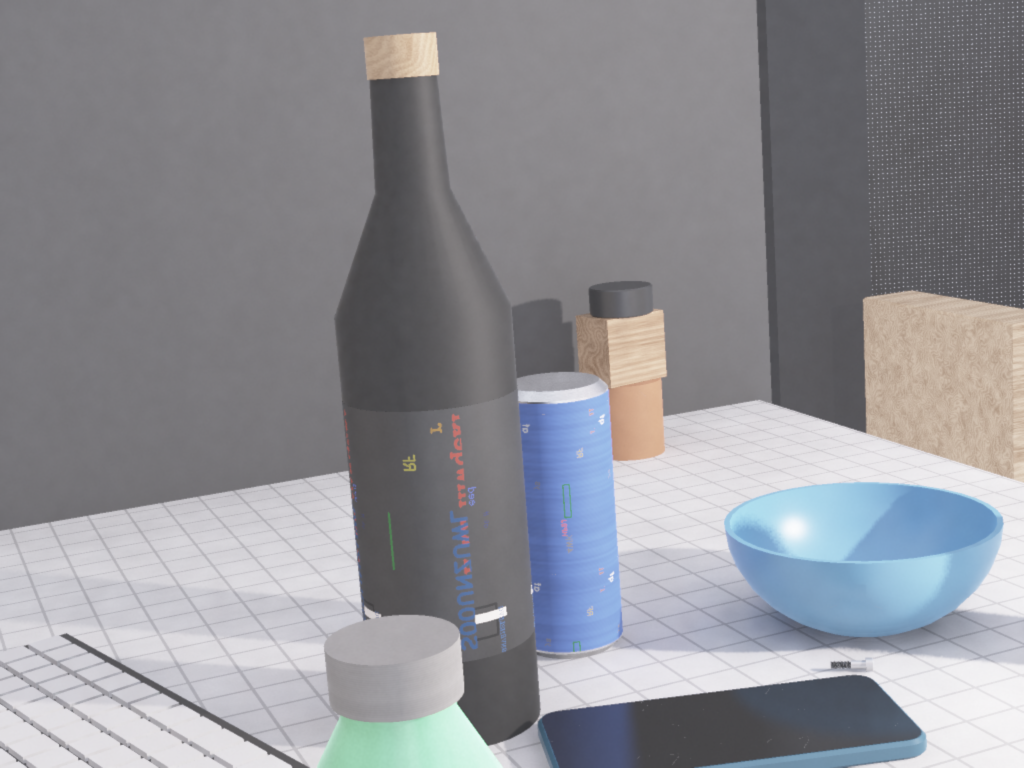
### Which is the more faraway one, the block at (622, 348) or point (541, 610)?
The block at (622, 348)

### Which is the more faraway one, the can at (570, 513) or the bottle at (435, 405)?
The can

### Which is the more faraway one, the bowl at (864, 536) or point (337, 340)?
The bowl at (864, 536)

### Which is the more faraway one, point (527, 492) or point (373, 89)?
Point (527, 492)

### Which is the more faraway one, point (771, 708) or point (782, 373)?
Point (782, 373)

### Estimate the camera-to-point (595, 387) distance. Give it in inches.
Approx. 29.1 inches

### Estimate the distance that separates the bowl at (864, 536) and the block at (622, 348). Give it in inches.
Approx. 12.3 inches

